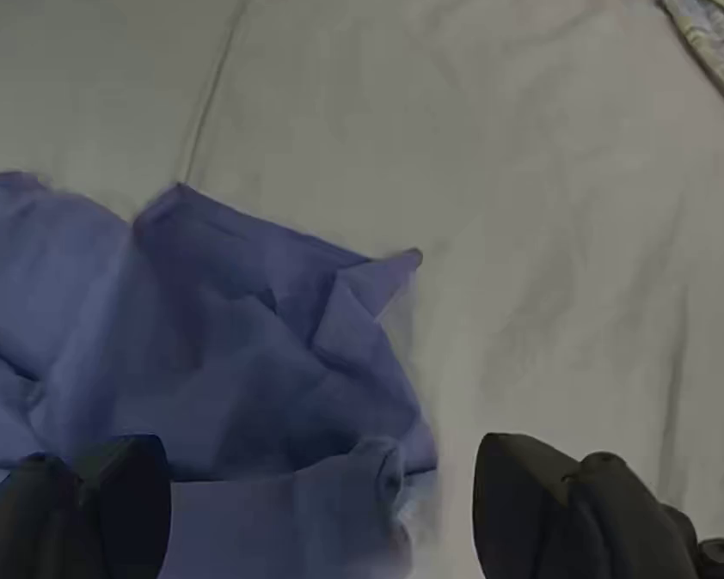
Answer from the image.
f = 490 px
Question: Which sits in front relative to the camera, point [395, 230] or point [456, 441]?
Answer: point [456, 441]

Question: What depth would a depth sensor at the camera report for point [10, 56] in cm? Leave out the unit.
Answer: 41.6

Question: Of the two, point [681, 405] and point [358, 8], which is closest to the camera?
Answer: point [681, 405]

Question: Camera distance of point [2, 95] in cm? Leave out the unit.
Answer: 37.0

Question: Camera distance of point [229, 45] in cm? Leave out the unit.
Answer: 35.3

Question: Quick check: how far is point [229, 45] from point [456, 441] in cm? Leave out the unit.
Answer: 33.8

